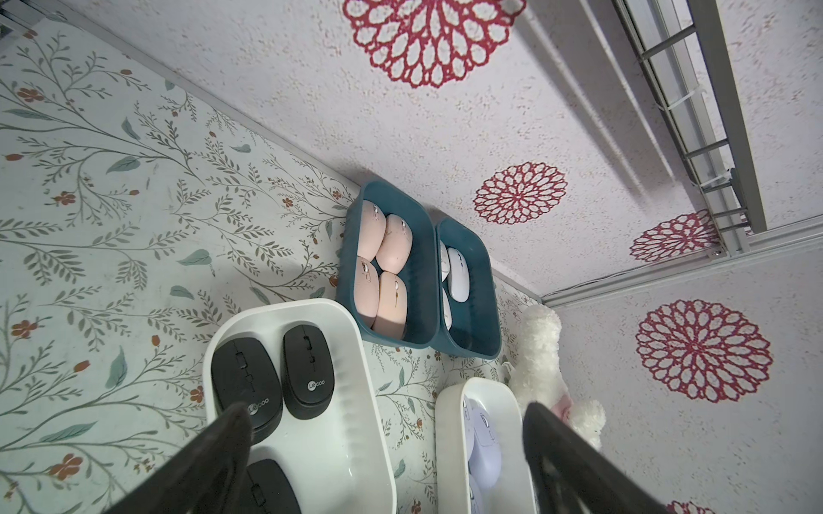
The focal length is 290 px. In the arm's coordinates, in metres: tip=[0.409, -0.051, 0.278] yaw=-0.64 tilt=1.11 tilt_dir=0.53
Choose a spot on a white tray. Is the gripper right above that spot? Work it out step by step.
White tray: at (330, 452)
Spot straight below the gripper: (220, 422)
Error right in the image: about 0.122 m
Error up in the image: about -0.028 m
Image right, in the arm's axes = (cos(yaw), sin(yaw)) = (cos(-0.64), sin(-0.64)) = (0.802, -0.597)
Image up, in the arm's axes = (-sin(yaw), cos(yaw)) = (0.597, 0.802)
Move = error right * image right + error up * image up = 0.122 * (0.802, -0.597) + (-0.028) * (0.597, 0.802) = (0.081, -0.095) m
New position = tip + move = (0.409, -0.051) + (0.081, -0.095) = (0.490, -0.146) m
Length of the move = sqrt(0.081^2 + (-0.095)^2) = 0.125 m
Lined up (within 0.02 m)? 0.125 >= 0.02, so no
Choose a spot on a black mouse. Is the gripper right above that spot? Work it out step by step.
Black mouse: at (307, 357)
Spot straight below the gripper: (220, 422)
Error right in the image: about 0.069 m
Error up in the image: about 0.063 m
Image right, in the arm's axes = (cos(yaw), sin(yaw)) = (cos(-0.64), sin(-0.64)) = (0.802, -0.597)
Image up, in the arm's axes = (-sin(yaw), cos(yaw)) = (0.597, 0.802)
Move = error right * image right + error up * image up = 0.069 * (0.802, -0.597) + 0.063 * (0.597, 0.802) = (0.093, 0.009) m
New position = tip + move = (0.409, -0.051) + (0.093, 0.009) = (0.502, -0.042) m
Length of the move = sqrt(0.093^2 + 0.009^2) = 0.093 m
Lined up (within 0.02 m)? 0.093 >= 0.02, so no
